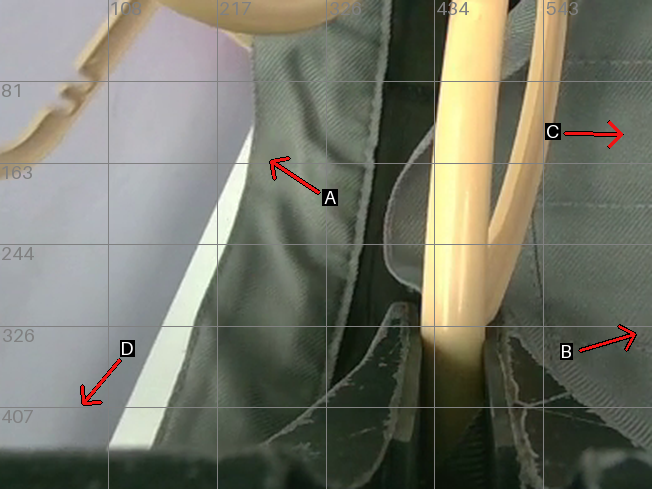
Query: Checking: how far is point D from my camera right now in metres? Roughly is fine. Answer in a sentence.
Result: It's about 0.93 m away.
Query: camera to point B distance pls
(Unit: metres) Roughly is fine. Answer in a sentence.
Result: I'd say 0.16 m.
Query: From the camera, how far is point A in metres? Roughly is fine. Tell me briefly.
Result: Roughly 0.21 m.
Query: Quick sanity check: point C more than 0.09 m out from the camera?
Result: yep
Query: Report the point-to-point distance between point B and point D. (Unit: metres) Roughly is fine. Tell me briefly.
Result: Looks like 0.86 m.
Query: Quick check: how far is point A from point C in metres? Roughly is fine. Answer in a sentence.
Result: It comes to 0.10 m.
